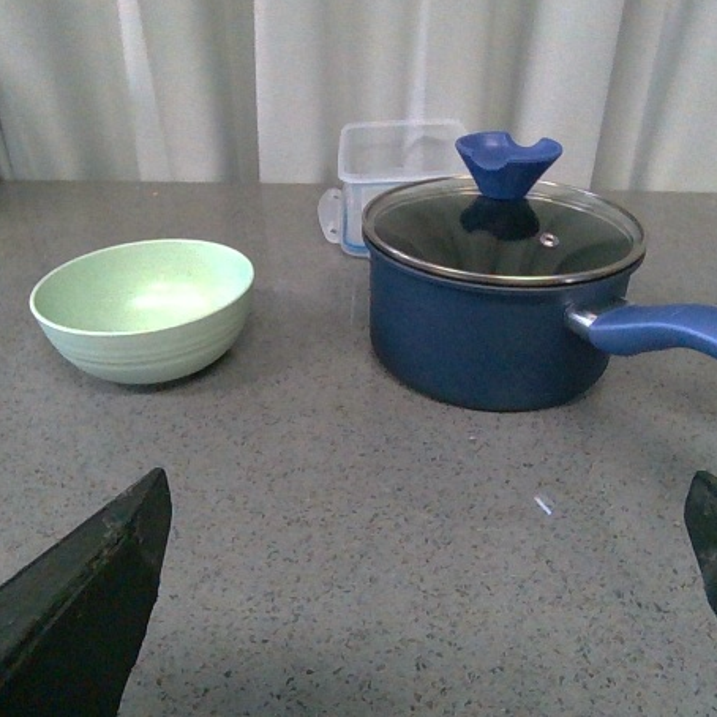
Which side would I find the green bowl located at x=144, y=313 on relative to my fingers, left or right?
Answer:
left
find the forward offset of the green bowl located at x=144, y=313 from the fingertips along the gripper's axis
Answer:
315 millimetres
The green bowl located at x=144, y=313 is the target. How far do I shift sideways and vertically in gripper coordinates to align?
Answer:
162 millimetres left, then 130 millimetres down
